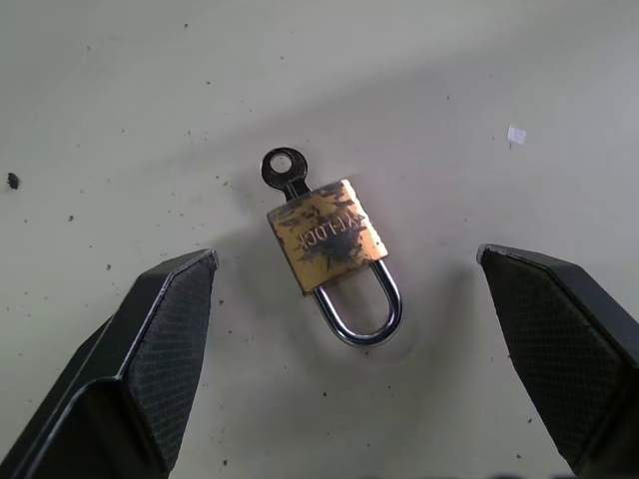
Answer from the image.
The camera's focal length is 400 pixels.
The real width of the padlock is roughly two centimetres.
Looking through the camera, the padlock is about ten centimetres away.
